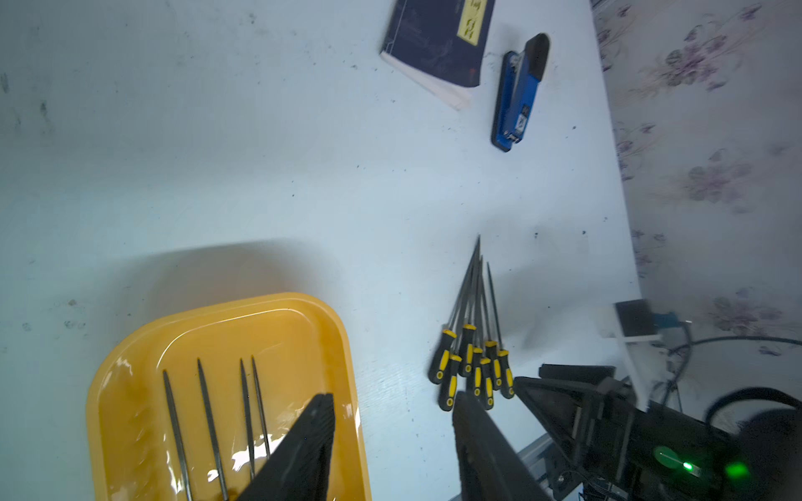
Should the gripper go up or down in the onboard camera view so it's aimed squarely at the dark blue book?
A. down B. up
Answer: B
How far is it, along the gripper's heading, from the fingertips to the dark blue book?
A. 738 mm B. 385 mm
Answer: B
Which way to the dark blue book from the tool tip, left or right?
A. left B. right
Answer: B
